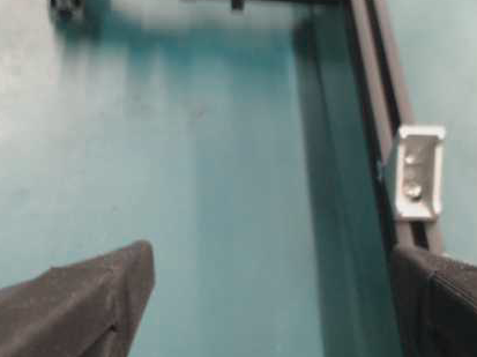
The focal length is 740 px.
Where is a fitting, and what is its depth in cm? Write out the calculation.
Location: (416, 171)
Endpoints: (416, 220), (421, 124)
Span in pixels = √((421 - 416)² + (220 - 124)²) = 96 px
Actual span ≈ 3.9 cm
Depth = focal length × actual span / span in pixels = 740 × 3.9 / 96 = 30.1 cm
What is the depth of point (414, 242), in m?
0.305
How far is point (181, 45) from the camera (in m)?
0.414
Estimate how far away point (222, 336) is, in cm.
30.1
